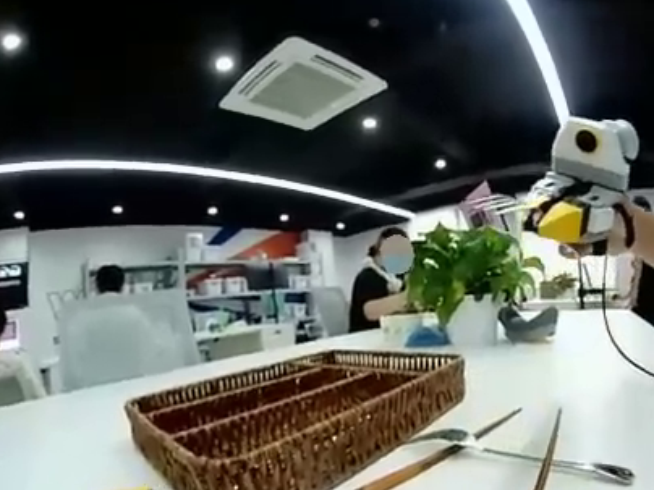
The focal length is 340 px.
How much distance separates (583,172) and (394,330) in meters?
0.755

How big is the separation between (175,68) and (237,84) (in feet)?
1.669

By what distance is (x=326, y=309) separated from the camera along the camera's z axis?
6.433ft

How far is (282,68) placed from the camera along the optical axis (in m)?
2.063

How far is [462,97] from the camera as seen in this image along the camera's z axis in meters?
2.781

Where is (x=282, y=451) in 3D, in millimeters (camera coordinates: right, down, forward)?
(-29, 123, 178)

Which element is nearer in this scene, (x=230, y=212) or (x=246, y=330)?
(x=246, y=330)

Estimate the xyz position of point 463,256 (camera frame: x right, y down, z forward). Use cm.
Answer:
(30.8, 1.6, 73.8)

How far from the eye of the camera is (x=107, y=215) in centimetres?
409.8

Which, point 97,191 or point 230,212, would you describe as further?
point 230,212

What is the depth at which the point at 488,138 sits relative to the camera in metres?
3.497

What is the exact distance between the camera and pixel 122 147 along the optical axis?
2821 millimetres

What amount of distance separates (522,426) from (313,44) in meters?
2.176

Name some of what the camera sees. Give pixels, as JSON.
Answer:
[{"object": "brown woven wicker tray", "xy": [301, 419]}]

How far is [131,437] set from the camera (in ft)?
1.077

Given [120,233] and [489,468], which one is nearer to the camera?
[489,468]

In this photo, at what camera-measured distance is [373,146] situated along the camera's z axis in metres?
3.723

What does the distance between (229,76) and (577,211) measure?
104.28 inches
